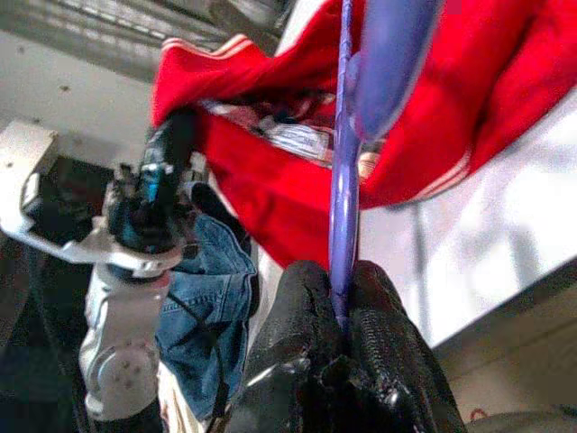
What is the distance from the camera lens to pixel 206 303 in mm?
450

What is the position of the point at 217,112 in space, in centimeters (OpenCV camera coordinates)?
(-4.6, -6.8, 24.4)

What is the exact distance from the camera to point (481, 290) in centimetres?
15.7

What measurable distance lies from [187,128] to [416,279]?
173 mm

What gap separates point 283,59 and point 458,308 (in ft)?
0.576

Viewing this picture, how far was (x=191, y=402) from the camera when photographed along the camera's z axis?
444 millimetres

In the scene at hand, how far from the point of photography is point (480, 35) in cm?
15.3

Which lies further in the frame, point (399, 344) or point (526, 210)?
point (526, 210)

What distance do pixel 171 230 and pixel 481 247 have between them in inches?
8.11

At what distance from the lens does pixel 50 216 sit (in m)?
0.220

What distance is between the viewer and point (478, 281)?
0.160 metres

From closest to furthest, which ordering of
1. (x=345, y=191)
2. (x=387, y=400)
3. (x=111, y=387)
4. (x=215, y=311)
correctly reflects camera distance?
(x=387, y=400)
(x=345, y=191)
(x=111, y=387)
(x=215, y=311)

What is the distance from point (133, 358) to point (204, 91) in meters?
0.222

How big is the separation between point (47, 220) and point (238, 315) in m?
0.282

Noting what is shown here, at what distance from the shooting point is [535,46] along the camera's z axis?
0.150m

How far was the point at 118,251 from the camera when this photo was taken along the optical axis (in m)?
0.254

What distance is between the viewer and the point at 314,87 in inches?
9.88

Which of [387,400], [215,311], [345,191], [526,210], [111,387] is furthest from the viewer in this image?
[215,311]

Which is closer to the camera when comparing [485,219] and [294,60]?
[485,219]

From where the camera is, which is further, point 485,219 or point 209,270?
point 209,270

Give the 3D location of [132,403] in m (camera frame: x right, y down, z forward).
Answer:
(-0.130, 0.163, 0.307)

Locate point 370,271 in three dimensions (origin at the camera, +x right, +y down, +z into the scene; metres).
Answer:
(0.019, 0.013, 0.080)

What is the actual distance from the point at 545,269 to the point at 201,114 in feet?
0.694
